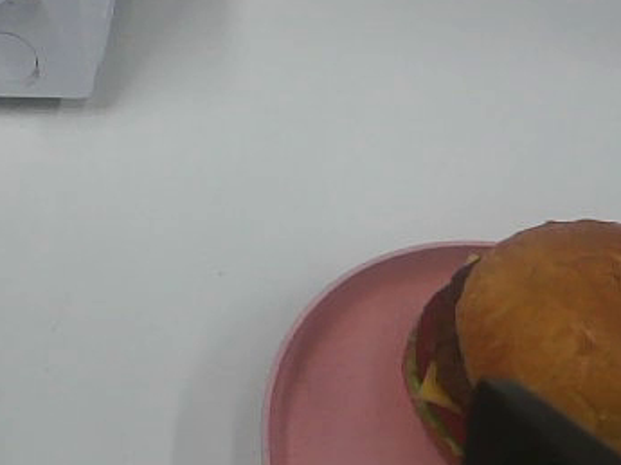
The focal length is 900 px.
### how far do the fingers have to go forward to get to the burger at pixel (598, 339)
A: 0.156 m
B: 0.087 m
A

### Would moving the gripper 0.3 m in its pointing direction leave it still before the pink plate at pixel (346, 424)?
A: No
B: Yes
A

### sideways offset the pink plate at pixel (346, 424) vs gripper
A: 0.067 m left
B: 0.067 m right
B

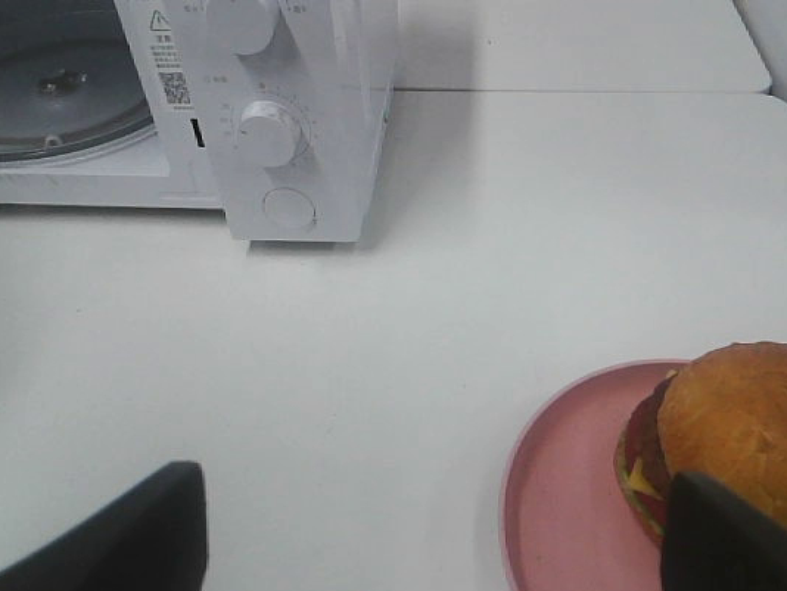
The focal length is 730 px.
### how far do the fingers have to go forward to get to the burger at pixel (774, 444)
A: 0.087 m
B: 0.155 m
B

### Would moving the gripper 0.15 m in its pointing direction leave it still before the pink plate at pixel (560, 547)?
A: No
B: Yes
B

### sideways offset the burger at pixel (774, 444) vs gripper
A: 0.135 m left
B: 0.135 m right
B

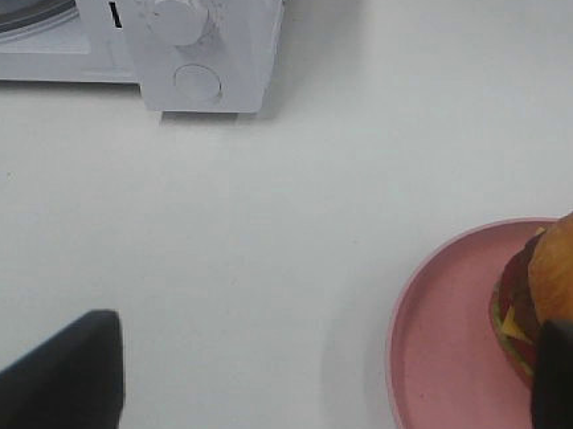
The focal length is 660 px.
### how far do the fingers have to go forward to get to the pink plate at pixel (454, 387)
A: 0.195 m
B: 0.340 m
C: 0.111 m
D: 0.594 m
A

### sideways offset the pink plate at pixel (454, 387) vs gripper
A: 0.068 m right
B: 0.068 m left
A

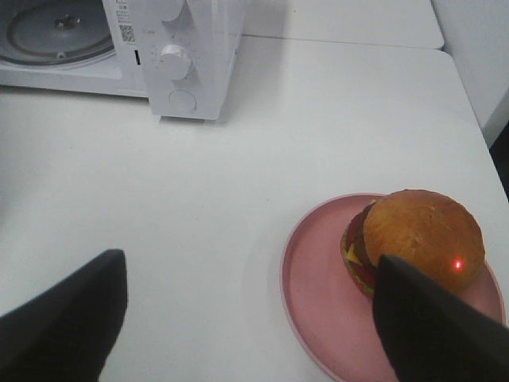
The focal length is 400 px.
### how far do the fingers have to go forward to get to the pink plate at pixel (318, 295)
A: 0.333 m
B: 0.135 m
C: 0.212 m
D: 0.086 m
C

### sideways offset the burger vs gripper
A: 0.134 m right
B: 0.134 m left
A

